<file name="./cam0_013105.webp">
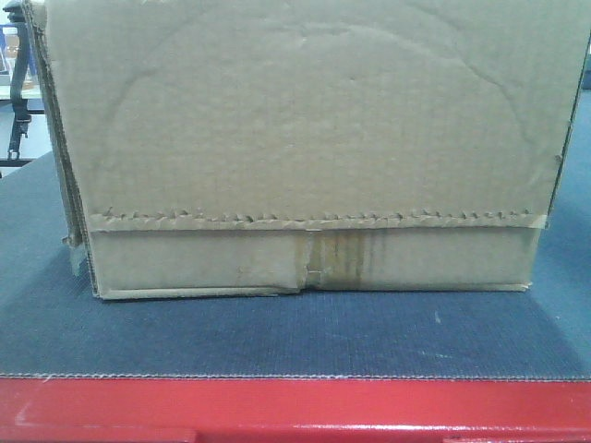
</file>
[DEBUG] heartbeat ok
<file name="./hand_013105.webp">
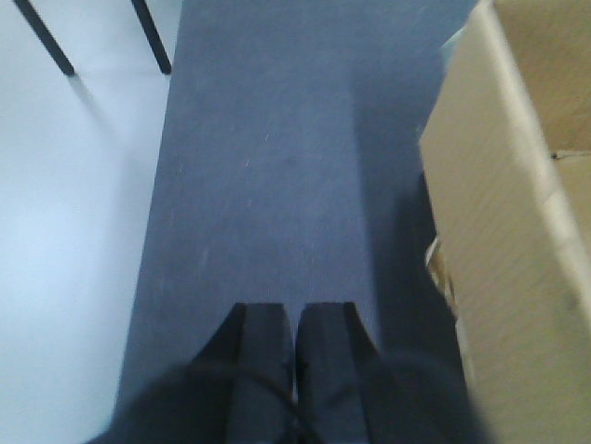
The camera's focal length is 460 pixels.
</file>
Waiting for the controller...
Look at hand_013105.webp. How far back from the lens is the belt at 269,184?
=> 0.469 metres
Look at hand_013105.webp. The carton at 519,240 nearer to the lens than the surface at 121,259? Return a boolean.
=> true
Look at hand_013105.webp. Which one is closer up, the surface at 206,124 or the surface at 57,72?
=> the surface at 206,124
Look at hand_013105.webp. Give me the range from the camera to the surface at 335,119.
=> 0.502 metres
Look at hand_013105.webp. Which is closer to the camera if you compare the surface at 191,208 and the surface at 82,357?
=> the surface at 191,208
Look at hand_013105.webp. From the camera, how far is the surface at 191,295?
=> 0.420 metres
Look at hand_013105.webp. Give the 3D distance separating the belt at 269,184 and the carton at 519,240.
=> 0.263 metres
